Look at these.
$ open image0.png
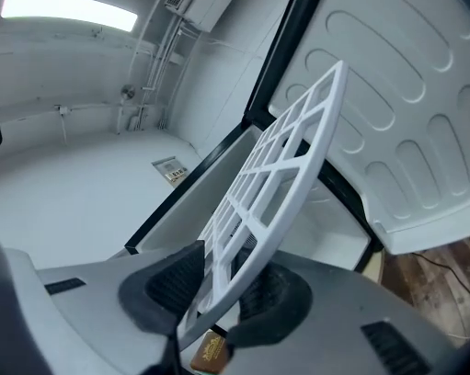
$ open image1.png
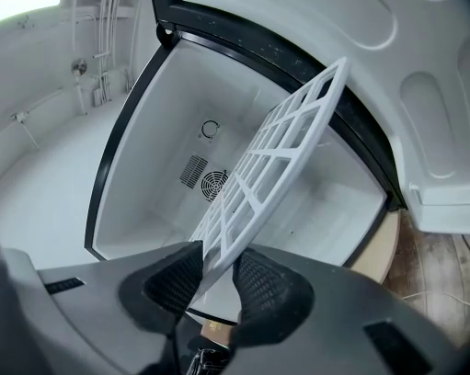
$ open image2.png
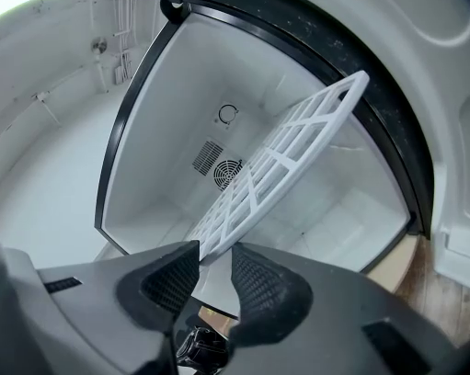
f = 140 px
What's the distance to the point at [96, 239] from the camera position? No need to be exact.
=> 0.8 m.
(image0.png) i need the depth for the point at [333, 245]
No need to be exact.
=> 0.4 m.
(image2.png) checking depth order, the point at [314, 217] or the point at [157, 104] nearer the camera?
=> The point at [157, 104].
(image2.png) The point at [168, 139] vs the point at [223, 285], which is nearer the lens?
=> The point at [168, 139].
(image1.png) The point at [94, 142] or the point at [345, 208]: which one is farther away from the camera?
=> The point at [94, 142].
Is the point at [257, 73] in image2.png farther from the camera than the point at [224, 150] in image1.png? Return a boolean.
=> False
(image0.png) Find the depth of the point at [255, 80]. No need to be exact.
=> 1.5 m.
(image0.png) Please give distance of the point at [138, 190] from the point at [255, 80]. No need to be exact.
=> 2.0 m.
